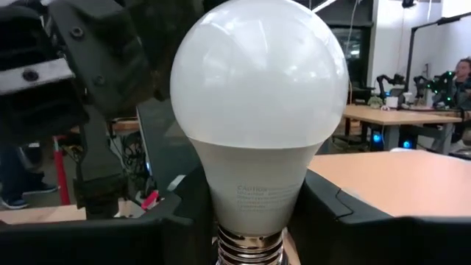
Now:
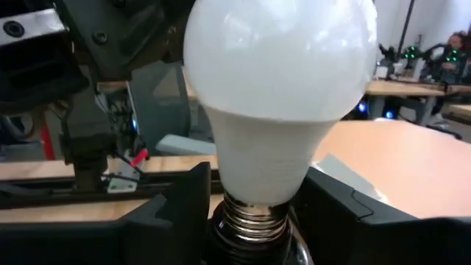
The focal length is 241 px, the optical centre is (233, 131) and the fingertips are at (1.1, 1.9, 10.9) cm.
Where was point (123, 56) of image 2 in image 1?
[119, 95]
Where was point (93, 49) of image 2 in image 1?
[93, 90]
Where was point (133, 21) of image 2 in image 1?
[127, 66]
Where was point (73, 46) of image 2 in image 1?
[85, 89]
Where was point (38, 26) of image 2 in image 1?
[50, 72]
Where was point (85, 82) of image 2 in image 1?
[86, 118]
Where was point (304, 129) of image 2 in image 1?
[288, 156]
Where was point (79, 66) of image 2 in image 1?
[83, 105]
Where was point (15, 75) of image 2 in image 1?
[27, 115]
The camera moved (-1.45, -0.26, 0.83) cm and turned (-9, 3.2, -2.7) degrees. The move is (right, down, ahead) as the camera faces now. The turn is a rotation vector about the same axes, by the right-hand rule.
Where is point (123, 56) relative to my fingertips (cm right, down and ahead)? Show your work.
Match in image 1: (119, 95)
Lens distortion: small
With the camera's turn undone = (119, 95) rotated by (9, -3.2, 2.7) degrees = (100, 47)
Shift in x = 100 − 123 = -23 px
Pixels from centre = 100 − 233 = -133 px
Depth = (focal length × move right − pixels from centre × move ahead) / shift = (241 × (-1.45) − (-133) × 0.83) / (-23) = (-349.45 − (-110.39)) / (-23) = -239.06 / (-23) = 10.4 cm
Right of the camera = (x − centre x) × depth / focal length = (123 − 233) × 10.4 / 241 = -4.7 cm
Down from the camera = (y − centre y) × depth / focal length = (56 − 131) × 10.4 / 241 = -3.2 cm
Offset = (right, down, depth) − fingertips = (-4.7, -3.2, 10.4) − (1.1, 1.9, 10.9) = (-5.8, -5.1, -0.5) cm
Is that point where the fingertips would close? no
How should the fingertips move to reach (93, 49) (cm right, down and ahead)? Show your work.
Match in image 1: (93, 90)
Lens distortion: small
With the camera's turn undone = (93, 90) rotated by (9, -3.2, 2.7) degrees = (71, 40)
Shift in x = 71 − 93 = -22 px
Pixels from centre = 71 − 233 = -162 px
Depth = (focal length × move right − pixels from centre × move ahead) / shift = (241 × (-1.45) − (-162) × 0.83) / (-22) = (-349.45 − (-134.46)) / (-22) = -214.99 / (-22) = 9.8 cm
Right of the camera = (x − centre x) × depth / focal length = (93 − 233) × 9.8 / 241 = -5.7 cm
Down from the camera = (y − centre y) × depth / focal length = (49 − 131) × 9.8 / 241 = -3.3 cm
Offset = (right, down, depth) − fingertips = (-5.7, -3.3, 9.8) − (1.1, 1.9, 10.9) = (-6.8, -5.2, -1.1) cm
Is that point where the fingertips would close? no
